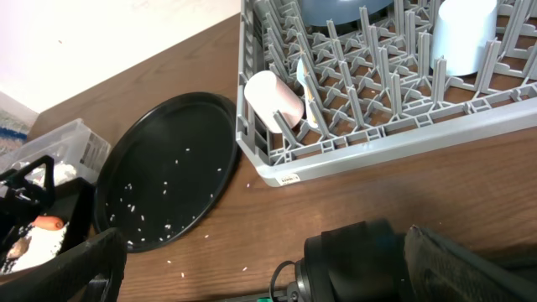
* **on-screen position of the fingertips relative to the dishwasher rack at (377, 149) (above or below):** Below.
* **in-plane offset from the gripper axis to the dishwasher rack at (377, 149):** Right 14.6 centimetres and down 7.7 centimetres.
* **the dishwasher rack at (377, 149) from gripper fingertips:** 30.4 centimetres.
